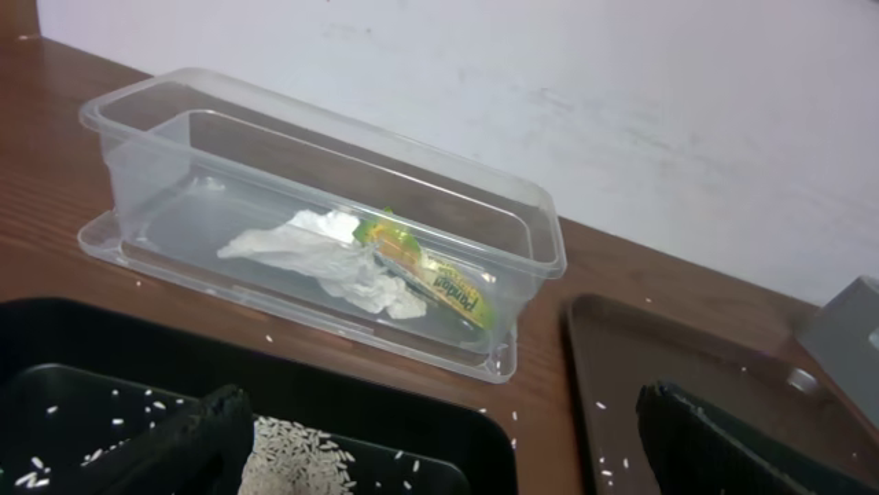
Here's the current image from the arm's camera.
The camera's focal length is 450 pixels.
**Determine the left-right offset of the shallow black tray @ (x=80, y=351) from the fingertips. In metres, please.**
0.195 left

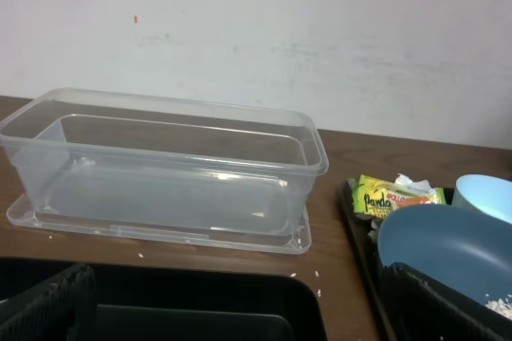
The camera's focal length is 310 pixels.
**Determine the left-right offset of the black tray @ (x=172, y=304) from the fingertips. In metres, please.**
0.054 left

